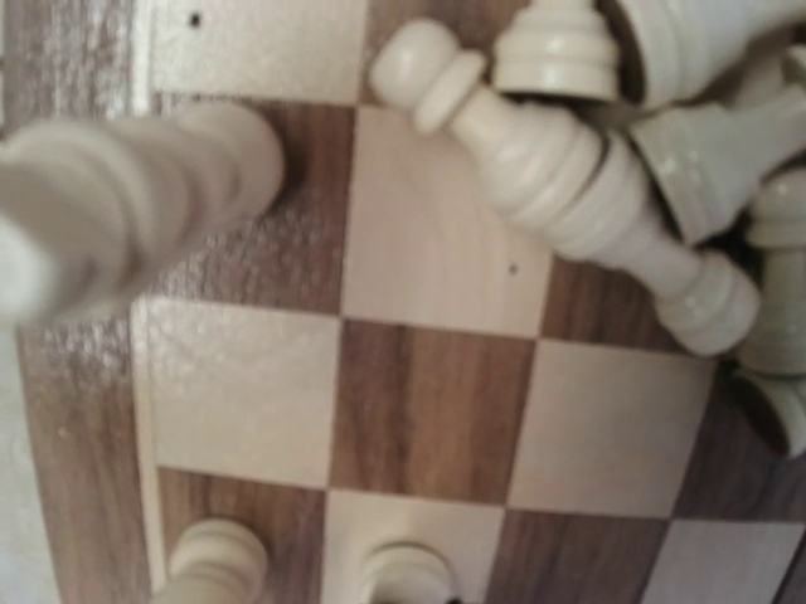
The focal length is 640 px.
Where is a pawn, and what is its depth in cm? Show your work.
Location: (574, 188)
Edges: (535, 233), (602, 139)
Span in pixels = sqrt((602 - 535)**2 + (233 - 139)**2) = 115 px
True span ~ 1.4 cm
Distance from the camera = focal length * true span / span in pixels = 640 * 1.4 / 115 = 7.8 cm
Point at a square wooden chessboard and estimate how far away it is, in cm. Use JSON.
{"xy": [370, 368], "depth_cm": 9.7}
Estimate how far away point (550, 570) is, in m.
0.108
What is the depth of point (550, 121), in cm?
7.2
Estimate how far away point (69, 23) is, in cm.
8.3
